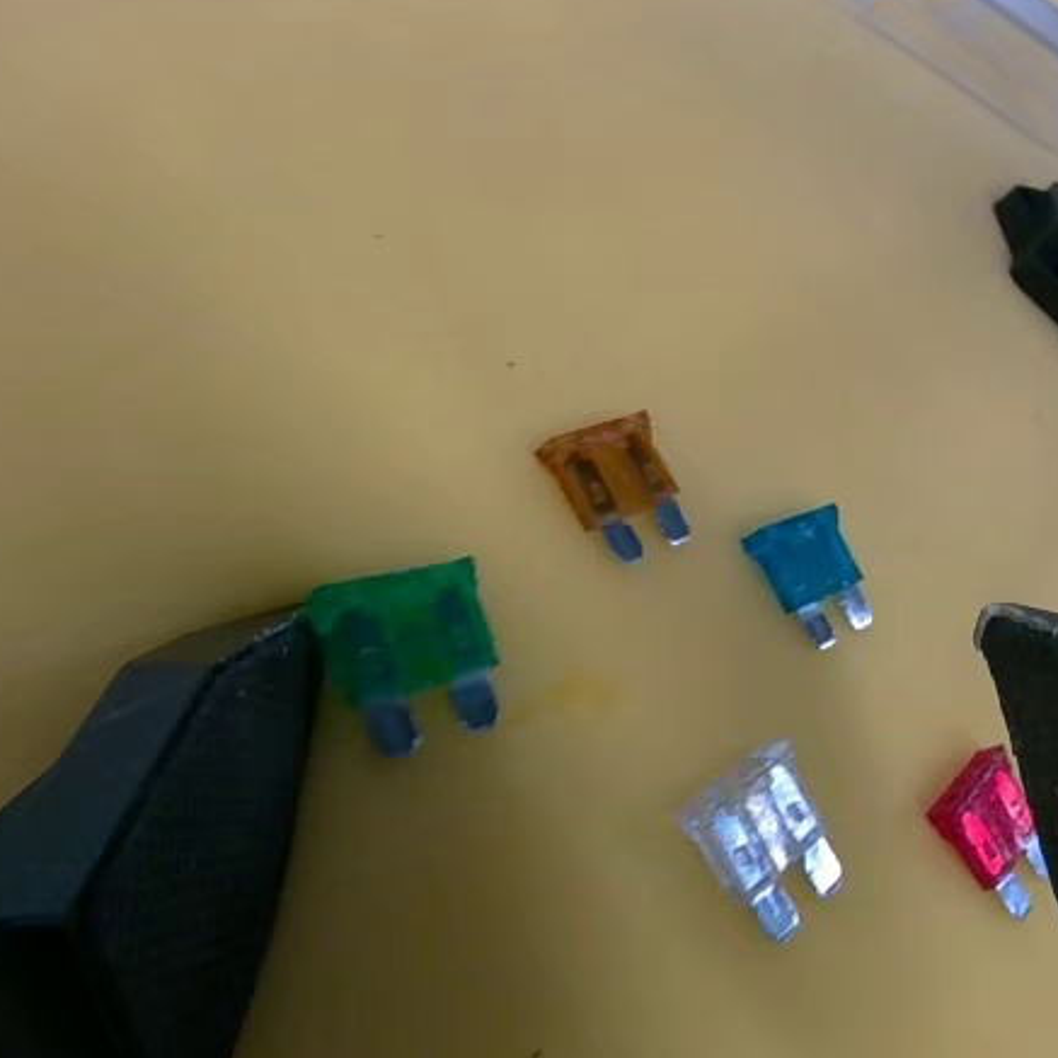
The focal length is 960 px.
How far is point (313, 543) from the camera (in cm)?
10.1
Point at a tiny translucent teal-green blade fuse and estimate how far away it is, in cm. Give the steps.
Pixel: (405, 635)
Endpoints: (332, 679), (491, 639)
Apparent size = sqrt((491 - 332)^2 + (679 - 639)^2) = 164 px
Actual size ≈ 1.7 cm
Depth = focal length * actual size / apparent size = 960 * 1.7 / 164 = 10.0 cm
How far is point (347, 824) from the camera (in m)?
0.091
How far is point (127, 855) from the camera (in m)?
0.058
